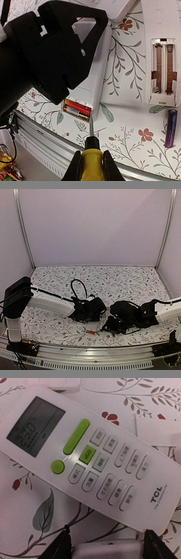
<question>Guess how far the TCL remote at (90,460) is from the lens.</question>
<answer>About 9.6 cm from the camera.</answer>
<question>How far into the scene is the point at (7,558), counting from the camera?</question>
<answer>Estimated at 10.0 cm.</answer>
<question>What is the depth value of the point at (130,400)?</question>
<answer>I'd say 12.0 cm.</answer>
<question>does the point at (178,417) exceed 5 cm in distance from the camera</question>
<answer>yes</answer>
<question>camera to the point at (16,446) distance pls</question>
<answer>It's about 9.5 cm away.</answer>
<question>How far off is the point at (93,516) from whoever took this picture?</question>
<answer>About 10.8 cm from the camera.</answer>
<question>Give me the range from the camera to the point at (25,558).</question>
<answer>It's about 10.1 cm away.</answer>
<question>How far is the point at (9,468) from me, looking through this camera?</question>
<answer>The camera is 10.8 cm from the point at (9,468).</answer>
